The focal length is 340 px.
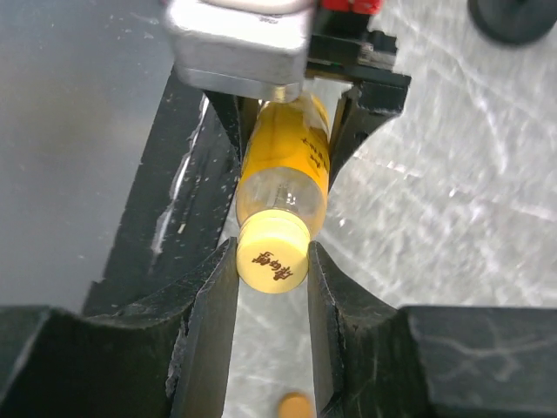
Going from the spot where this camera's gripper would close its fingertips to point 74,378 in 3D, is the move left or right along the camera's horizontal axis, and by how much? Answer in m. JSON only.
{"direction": "left", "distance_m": 0.020}

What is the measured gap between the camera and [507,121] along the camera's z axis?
0.430 metres

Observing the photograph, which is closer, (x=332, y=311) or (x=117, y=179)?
(x=332, y=311)

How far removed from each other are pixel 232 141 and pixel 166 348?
174 millimetres

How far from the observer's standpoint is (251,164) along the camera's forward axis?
17.6 centimetres

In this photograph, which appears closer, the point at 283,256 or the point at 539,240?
the point at 283,256

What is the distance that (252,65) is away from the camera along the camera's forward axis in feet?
0.328

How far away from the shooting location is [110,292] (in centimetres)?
39.4

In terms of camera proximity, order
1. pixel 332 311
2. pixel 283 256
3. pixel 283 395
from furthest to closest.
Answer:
pixel 283 395 > pixel 283 256 > pixel 332 311

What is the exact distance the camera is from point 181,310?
0.076m

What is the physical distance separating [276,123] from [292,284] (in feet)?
0.330

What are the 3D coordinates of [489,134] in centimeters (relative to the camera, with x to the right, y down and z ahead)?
(25.8, -9.2, 42.8)

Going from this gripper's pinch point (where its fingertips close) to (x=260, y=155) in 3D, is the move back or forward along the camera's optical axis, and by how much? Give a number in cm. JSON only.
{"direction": "forward", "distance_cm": 2.8}

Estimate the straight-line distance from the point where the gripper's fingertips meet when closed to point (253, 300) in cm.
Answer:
27.2

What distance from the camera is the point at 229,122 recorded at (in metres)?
0.204

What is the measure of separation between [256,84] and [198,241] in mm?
322

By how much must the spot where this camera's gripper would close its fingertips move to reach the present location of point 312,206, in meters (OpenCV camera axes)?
(0.018, -0.019, 0.013)

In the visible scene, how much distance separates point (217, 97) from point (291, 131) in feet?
0.147

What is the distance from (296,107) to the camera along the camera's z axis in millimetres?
215

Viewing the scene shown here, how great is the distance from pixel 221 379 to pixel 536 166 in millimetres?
476

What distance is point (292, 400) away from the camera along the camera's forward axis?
1.268ft

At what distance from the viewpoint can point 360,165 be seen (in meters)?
0.419

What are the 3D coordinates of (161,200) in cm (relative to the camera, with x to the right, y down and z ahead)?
(-14.6, -0.8, 40.4)

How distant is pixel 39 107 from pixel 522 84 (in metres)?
0.603

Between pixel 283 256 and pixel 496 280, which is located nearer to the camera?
pixel 283 256

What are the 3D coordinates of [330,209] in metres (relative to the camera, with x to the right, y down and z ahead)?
(0.055, 0.002, 0.414)

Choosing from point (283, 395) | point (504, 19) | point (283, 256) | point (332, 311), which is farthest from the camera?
point (504, 19)
